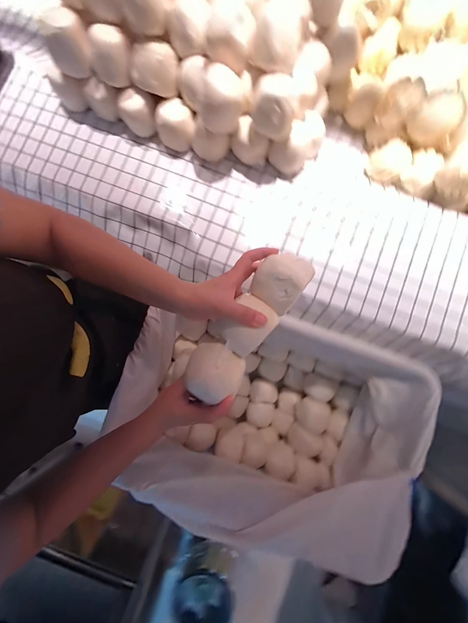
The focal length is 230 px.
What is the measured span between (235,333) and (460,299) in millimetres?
550

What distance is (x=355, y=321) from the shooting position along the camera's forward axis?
1.703 ft

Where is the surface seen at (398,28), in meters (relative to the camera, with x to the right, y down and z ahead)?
(0.381, -0.656, 0.523)

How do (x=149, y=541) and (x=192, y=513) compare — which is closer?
(x=192, y=513)

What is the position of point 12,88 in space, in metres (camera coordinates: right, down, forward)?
(-0.582, -0.587, 0.594)

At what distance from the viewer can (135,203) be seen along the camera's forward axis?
0.541 m

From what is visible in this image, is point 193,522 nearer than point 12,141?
Yes

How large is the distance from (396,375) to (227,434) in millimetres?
430

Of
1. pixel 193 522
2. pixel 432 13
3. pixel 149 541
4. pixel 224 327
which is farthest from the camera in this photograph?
pixel 149 541

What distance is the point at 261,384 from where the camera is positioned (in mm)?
693

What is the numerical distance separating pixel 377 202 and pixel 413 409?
47.0 centimetres

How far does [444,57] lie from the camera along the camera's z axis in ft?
1.761

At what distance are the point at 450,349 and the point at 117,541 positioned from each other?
1.577 metres

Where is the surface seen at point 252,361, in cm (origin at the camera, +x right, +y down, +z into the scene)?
(5.6, 15.3, 69.1)

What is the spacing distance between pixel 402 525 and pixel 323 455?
22.1cm

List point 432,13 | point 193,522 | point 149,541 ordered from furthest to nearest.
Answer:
point 149,541 → point 432,13 → point 193,522

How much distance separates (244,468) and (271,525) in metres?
0.145

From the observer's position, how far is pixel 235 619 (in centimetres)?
118.6

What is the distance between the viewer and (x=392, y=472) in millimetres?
438

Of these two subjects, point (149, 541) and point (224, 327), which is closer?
point (224, 327)

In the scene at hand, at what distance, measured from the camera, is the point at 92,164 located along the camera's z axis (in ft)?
1.849

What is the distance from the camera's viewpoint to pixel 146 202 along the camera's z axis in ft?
1.786

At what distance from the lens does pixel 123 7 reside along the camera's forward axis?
413 mm
